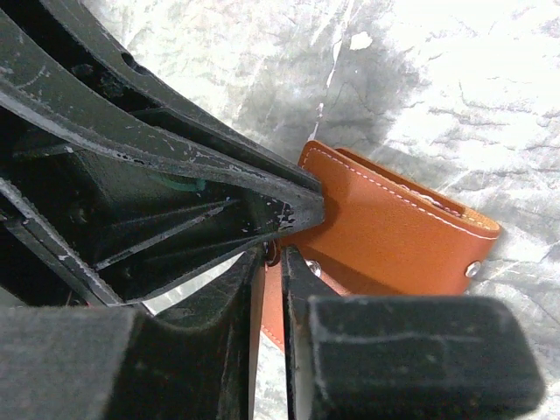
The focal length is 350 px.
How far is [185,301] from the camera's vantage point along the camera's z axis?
8.6 cm

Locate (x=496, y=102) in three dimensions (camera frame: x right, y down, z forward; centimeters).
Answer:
(6.8, -3.4, 11.1)

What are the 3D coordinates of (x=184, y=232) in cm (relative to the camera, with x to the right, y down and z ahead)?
(-3.7, 0.9, 12.5)

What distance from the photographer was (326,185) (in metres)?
0.138

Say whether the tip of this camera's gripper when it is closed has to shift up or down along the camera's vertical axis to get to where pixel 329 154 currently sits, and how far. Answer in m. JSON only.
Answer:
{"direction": "up", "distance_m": 0.038}

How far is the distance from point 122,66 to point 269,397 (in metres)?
0.216

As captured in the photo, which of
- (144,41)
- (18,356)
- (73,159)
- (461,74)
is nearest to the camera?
(18,356)

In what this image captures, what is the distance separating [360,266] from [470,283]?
42 millimetres

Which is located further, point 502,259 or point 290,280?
point 502,259

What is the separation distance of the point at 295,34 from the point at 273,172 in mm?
71

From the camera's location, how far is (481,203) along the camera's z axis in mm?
121

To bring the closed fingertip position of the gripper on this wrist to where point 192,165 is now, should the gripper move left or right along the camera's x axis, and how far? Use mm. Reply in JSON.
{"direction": "left", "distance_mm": 24}

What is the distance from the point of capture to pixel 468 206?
12.4 cm

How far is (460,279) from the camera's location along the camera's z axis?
4.65 inches

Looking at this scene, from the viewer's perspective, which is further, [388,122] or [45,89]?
[388,122]

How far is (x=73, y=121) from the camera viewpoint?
7.6 centimetres

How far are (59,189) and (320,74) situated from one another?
0.108 metres

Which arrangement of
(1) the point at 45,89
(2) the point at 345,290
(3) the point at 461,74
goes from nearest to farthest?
(1) the point at 45,89, (3) the point at 461,74, (2) the point at 345,290

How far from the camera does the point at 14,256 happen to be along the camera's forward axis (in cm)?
9.7

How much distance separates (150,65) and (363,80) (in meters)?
0.152

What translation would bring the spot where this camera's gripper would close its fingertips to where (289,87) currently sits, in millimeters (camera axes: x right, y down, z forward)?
(4, -73, 10)

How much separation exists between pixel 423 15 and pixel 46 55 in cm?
11.4

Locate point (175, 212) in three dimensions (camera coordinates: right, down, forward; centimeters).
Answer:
(-3.8, 0.2, 11.7)

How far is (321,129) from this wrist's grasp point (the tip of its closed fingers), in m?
0.055

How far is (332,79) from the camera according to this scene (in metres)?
0.145

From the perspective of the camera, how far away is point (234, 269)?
0.363 ft

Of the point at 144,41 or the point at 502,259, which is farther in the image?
the point at 144,41
